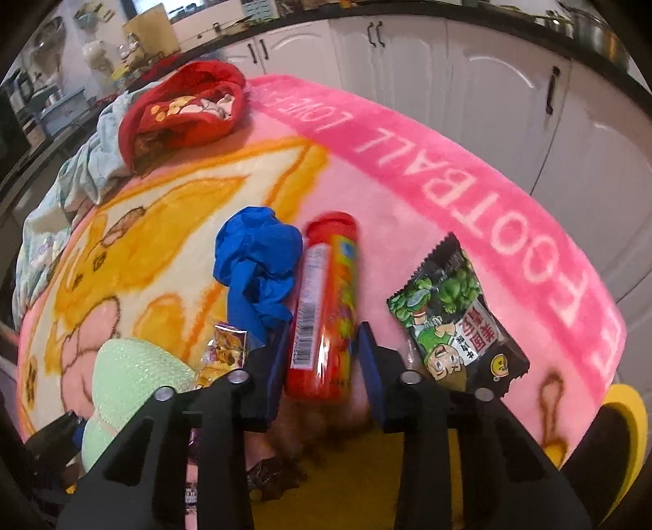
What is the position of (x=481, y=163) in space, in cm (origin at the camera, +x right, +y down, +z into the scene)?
(14.1, -9.4, 17.8)

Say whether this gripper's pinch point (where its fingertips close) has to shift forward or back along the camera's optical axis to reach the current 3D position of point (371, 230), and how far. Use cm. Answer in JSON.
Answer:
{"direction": "forward", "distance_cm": 2.7}

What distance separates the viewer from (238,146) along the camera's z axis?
25.6cm

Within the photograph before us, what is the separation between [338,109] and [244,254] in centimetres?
25.0

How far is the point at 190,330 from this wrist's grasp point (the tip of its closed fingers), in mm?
87

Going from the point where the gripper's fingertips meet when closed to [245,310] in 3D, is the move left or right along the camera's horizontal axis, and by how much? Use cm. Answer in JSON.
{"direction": "left", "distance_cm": 3.9}

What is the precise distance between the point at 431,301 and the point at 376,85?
3.991ft

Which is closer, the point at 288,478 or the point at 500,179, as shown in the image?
the point at 288,478

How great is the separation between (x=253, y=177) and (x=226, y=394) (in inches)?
7.58

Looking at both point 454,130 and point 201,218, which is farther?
point 454,130

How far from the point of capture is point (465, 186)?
0.541 ft

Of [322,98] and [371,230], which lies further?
[322,98]

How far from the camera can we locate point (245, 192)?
0.202 metres

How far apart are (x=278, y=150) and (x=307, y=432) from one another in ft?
0.791

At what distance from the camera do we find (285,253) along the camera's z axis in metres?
0.133

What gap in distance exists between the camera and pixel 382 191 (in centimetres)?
17.4

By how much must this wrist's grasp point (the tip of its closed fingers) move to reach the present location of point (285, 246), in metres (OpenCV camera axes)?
(-0.022, -0.048, 0.005)

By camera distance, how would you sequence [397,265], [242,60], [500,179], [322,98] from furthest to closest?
[242,60] → [322,98] → [500,179] → [397,265]

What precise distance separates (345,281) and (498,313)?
0.089 metres

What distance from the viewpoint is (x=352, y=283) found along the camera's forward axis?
11.2 centimetres

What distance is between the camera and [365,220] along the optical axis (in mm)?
161

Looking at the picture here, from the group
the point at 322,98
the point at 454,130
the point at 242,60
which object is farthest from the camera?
the point at 242,60

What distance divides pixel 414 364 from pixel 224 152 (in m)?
0.287

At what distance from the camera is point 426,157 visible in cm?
19.0

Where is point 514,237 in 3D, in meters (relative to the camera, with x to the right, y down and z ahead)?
(0.131, -0.021, 0.134)

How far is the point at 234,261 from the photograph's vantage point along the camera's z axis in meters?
0.124

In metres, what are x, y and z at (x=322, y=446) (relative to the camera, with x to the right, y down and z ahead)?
(-0.001, 0.083, 0.095)
